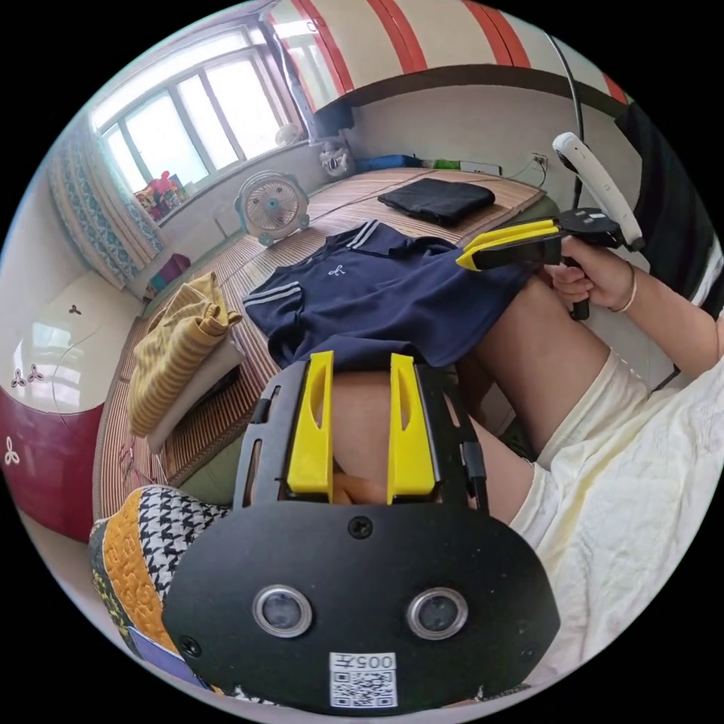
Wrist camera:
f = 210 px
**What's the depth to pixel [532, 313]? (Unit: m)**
0.228 meters

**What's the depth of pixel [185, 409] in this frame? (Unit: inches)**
13.8 inches

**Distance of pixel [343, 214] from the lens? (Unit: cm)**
79.2 centimeters

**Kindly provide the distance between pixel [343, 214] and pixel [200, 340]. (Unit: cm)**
81.9 centimeters

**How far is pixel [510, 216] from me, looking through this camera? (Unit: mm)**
531 millimeters

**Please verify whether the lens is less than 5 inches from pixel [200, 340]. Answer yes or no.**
No

